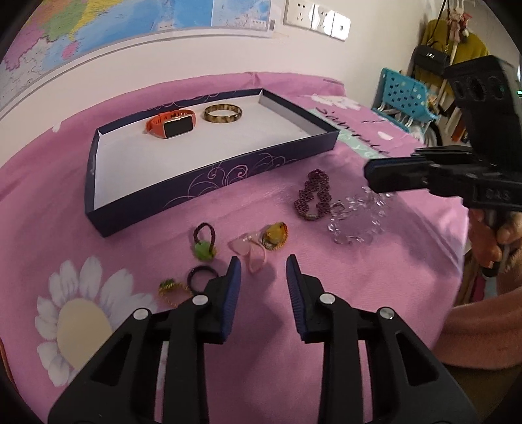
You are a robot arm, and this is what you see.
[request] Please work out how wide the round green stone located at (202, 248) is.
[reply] 16 mm
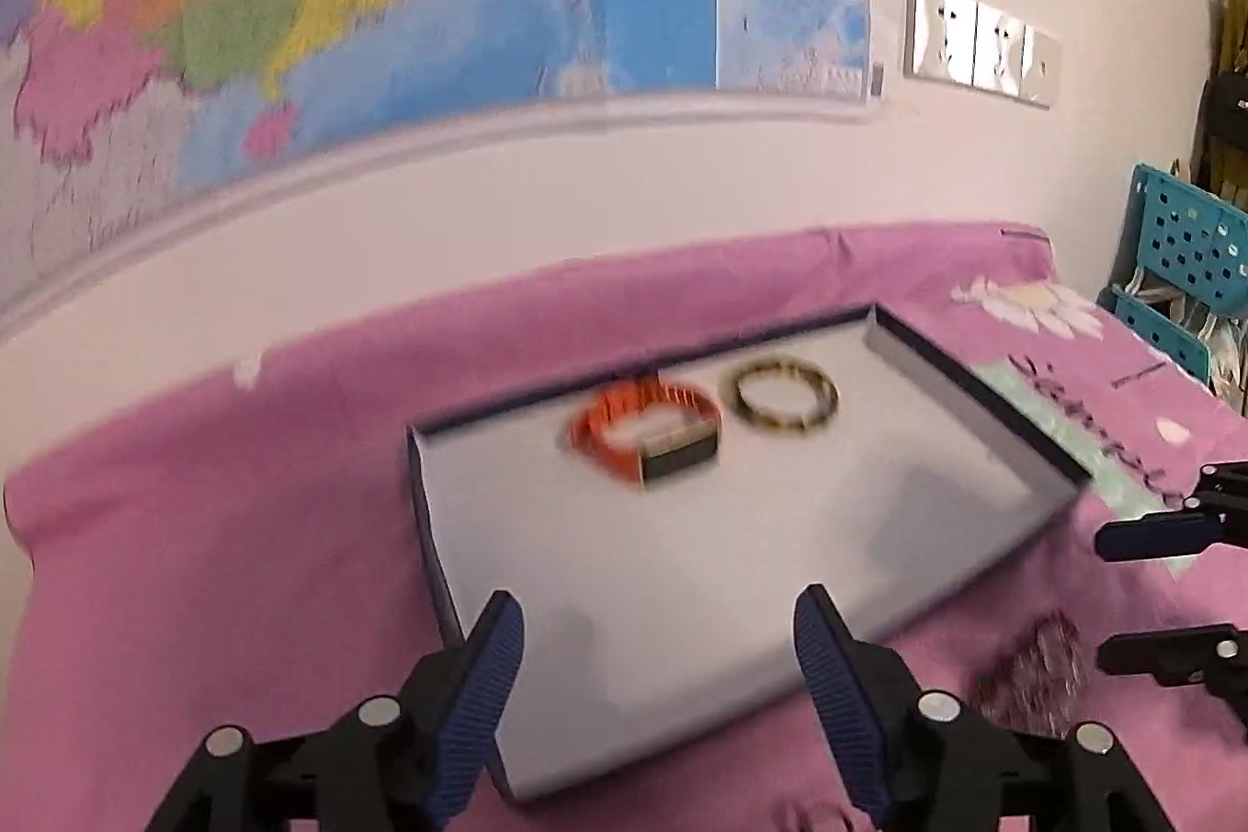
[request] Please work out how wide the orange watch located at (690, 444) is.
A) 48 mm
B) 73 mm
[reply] B) 73 mm
